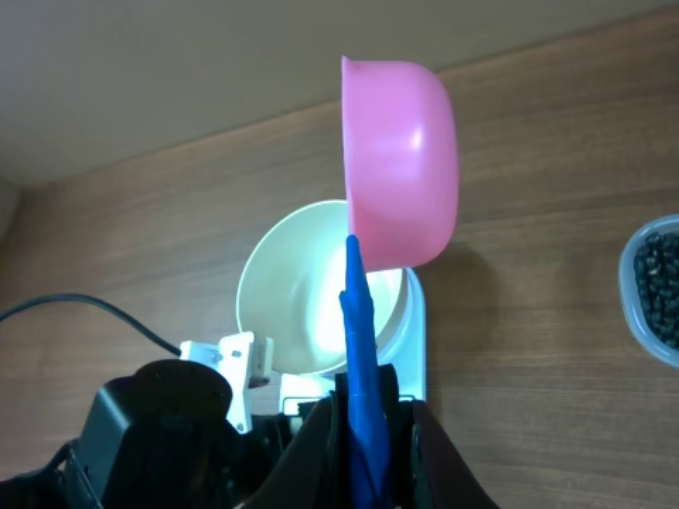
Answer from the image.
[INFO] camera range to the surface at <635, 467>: 0.331 metres
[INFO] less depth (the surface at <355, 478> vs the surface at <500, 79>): The surface at <355, 478>
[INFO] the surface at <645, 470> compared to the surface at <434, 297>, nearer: The surface at <645, 470>
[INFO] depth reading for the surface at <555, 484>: 0.351 metres
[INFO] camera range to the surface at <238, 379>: 0.358 metres
